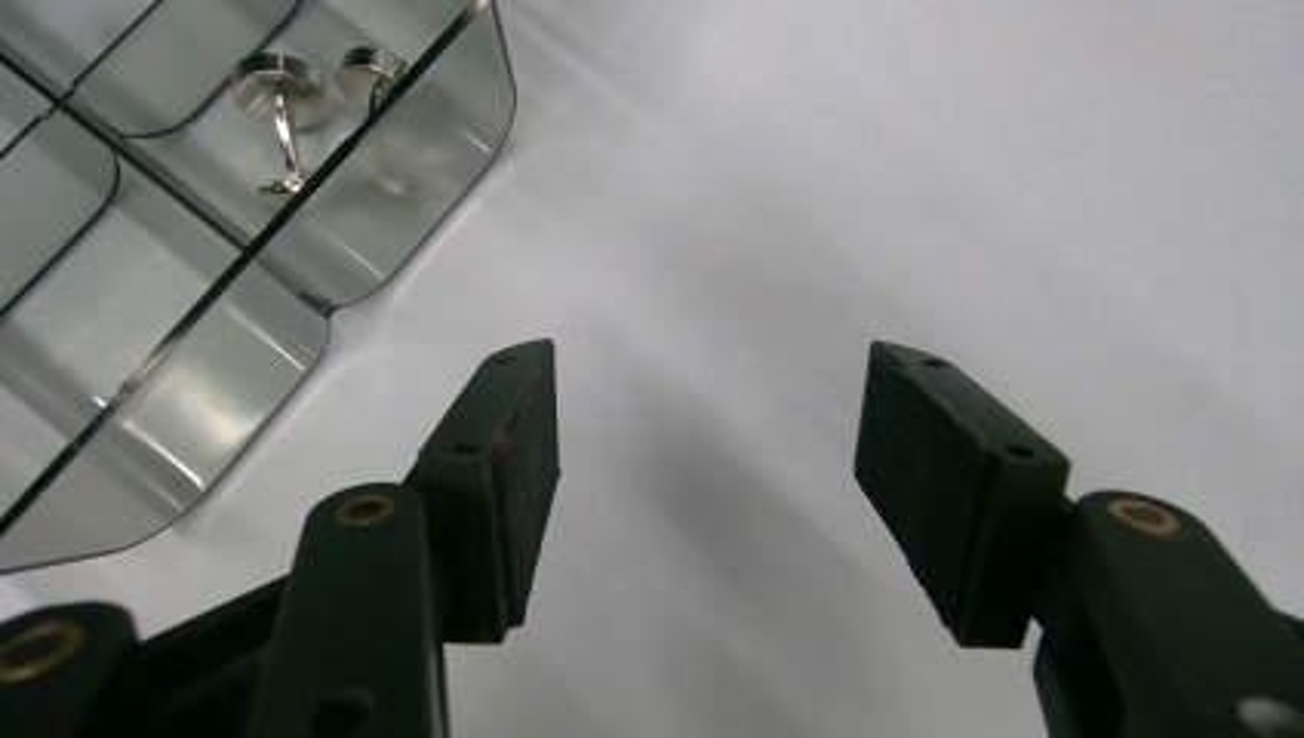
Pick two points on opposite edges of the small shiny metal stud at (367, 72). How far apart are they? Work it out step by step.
Real size ~ 1.4 cm
Endpoints: (349, 97), (384, 50)
Apparent size = sqrt((384 - 349)**2 + (97 - 50)**2) = 59 px
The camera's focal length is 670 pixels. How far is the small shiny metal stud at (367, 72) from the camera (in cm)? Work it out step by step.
Distance from the camera = focal length * real size / apparent size = 670 * 1.4 / 59 = 15.9 cm
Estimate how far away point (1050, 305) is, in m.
0.152
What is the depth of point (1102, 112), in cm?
16.1
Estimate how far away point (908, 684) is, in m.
0.139
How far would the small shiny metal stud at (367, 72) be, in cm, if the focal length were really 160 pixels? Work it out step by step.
Distance from the camera = focal length * real size / apparent size = 160 * 1.4 / 59 = 3.8 cm
